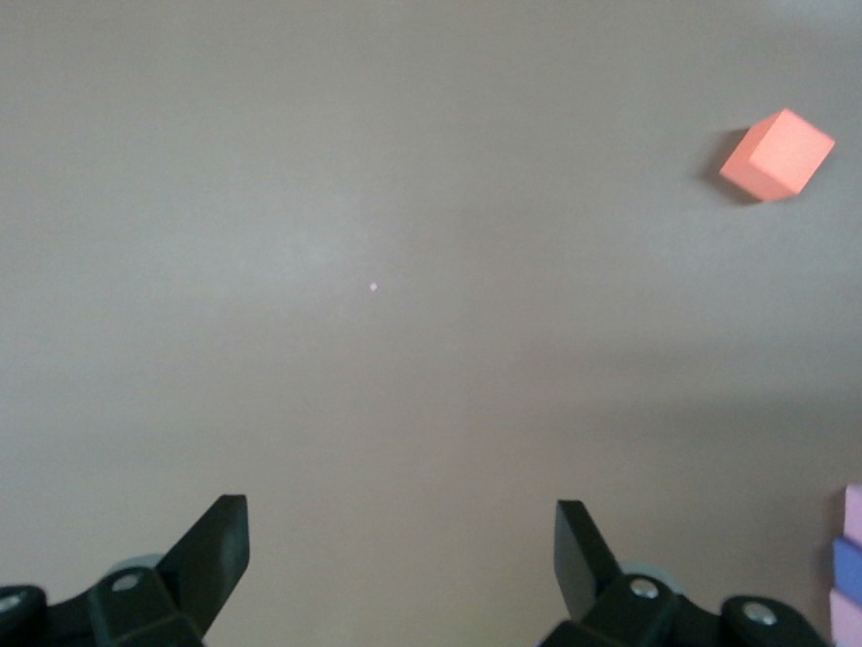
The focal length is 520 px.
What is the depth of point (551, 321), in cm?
60.5
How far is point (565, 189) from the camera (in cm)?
59.3
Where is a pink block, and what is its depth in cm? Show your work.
Position in the image: (779, 154)
Endpoints: (746, 135), (809, 179)
Size in pixels = sqrt((809 - 746)**2 + (179 - 135)**2) = 77 px
Physical size ~ 7.8 cm
Depth = focal length * physical size / size in pixels = 520 * 7.8 / 77 = 52.7 cm
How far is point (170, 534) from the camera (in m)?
0.646
